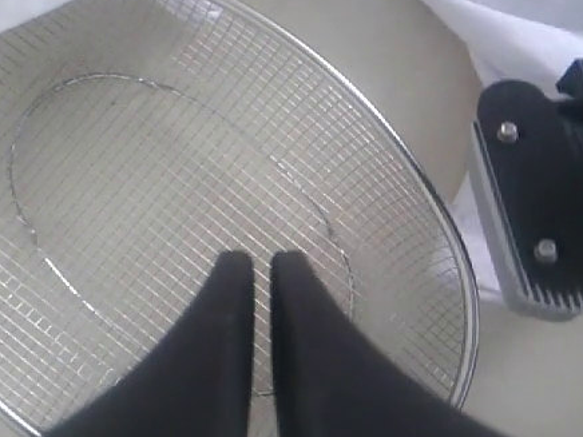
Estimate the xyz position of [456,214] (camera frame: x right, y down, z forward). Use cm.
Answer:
(8.9, -0.2, 36.1)

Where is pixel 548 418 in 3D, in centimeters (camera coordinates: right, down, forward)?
(13.8, 10.7, 37.2)

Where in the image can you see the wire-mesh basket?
(428, 219)

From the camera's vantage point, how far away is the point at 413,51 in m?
0.356

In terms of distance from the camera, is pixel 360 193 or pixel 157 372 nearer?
pixel 157 372

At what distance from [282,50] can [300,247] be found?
0.349 feet

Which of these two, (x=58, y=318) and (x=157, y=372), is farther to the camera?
(x=58, y=318)

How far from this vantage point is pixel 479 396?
1.209 feet

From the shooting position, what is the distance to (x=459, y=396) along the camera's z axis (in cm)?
35.5

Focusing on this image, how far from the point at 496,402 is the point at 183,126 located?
0.225 m

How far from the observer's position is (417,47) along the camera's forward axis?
357 mm

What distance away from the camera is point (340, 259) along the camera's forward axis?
357 mm

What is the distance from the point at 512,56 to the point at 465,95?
33 mm

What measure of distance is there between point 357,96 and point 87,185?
0.150 metres

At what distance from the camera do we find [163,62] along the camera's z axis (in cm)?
34.1

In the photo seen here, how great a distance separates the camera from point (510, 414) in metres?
0.370

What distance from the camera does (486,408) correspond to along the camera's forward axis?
0.369 metres
